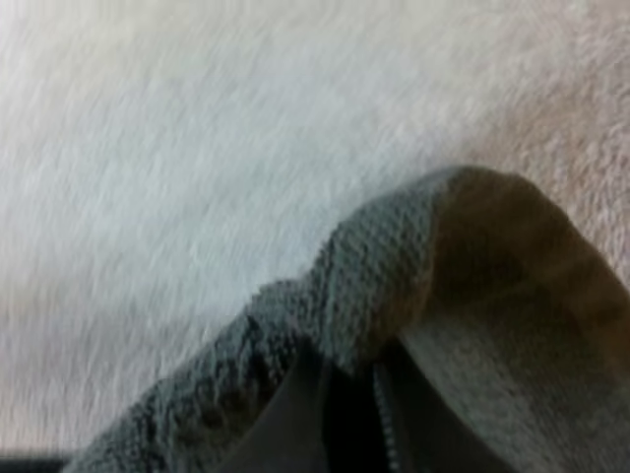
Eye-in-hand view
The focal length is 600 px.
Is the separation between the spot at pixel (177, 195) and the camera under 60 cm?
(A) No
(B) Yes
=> B
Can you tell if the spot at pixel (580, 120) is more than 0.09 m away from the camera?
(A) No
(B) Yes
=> B
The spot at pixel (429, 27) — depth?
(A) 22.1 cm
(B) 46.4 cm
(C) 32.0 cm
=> A
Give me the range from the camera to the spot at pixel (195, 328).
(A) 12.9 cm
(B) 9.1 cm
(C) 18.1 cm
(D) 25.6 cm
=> D
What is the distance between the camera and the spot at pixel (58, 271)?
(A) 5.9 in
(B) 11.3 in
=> B
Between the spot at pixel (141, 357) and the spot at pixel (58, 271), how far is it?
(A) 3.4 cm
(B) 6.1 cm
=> B
